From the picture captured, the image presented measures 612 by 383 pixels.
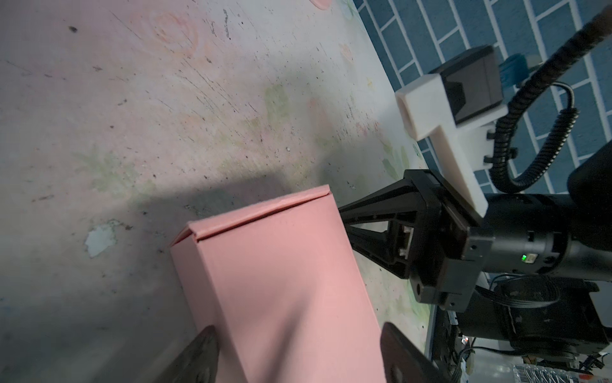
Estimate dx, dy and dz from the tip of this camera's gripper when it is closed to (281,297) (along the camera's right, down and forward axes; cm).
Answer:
(-0.7, -1.0, 1.2)

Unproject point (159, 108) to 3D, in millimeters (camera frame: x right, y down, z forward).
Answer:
(-87, -59, 135)

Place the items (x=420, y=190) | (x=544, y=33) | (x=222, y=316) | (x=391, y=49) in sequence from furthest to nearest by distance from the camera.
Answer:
(x=391, y=49)
(x=544, y=33)
(x=420, y=190)
(x=222, y=316)

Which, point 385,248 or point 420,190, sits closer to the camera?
point 420,190

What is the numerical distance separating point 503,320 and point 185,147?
0.424m

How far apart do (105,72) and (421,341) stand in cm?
39.6

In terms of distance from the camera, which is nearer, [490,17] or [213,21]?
[213,21]

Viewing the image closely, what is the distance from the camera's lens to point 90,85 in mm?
115

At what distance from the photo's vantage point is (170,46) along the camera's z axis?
0.150 metres

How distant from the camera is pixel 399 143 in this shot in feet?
1.372

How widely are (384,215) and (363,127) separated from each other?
199 mm

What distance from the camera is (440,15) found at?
1.412 feet

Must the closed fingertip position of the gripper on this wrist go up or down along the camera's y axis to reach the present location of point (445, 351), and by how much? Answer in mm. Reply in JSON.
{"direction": "down", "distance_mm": 137}

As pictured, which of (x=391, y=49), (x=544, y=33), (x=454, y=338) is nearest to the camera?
(x=454, y=338)

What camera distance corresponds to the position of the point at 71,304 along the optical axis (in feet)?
0.299

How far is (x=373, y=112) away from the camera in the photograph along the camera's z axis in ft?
1.200

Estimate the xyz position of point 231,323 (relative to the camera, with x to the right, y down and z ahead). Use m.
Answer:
(-0.027, 0.043, 0.087)

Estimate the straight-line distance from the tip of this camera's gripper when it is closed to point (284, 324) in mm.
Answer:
11

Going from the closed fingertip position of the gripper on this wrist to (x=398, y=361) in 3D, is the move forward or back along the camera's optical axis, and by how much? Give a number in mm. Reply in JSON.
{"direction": "back", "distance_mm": 19}

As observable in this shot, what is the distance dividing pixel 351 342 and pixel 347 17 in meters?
0.490

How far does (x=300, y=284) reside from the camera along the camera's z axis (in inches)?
4.60

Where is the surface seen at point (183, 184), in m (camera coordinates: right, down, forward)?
(-0.071, -0.014, 0.133)

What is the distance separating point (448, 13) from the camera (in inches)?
16.65

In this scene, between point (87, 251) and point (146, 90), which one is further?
point (146, 90)

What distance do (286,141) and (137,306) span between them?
160mm

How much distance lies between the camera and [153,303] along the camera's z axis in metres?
0.110

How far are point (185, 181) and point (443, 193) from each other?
18.5 cm
